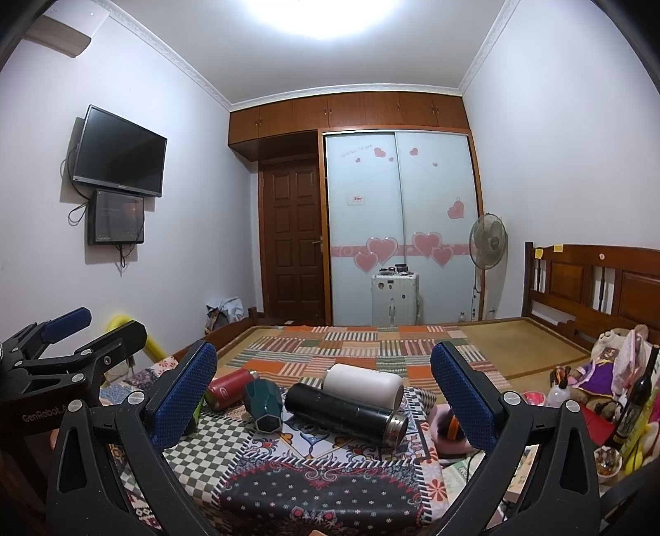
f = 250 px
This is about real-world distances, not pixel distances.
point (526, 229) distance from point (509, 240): 0.28 metres
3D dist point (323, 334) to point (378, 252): 1.13 metres
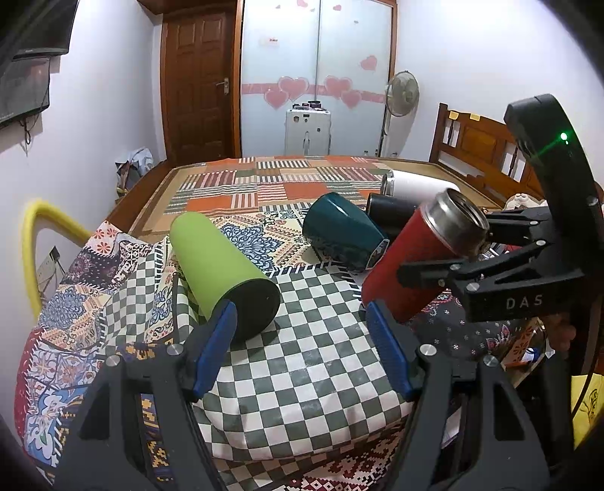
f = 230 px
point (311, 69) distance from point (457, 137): 1.38 metres
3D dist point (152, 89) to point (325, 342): 2.97 metres
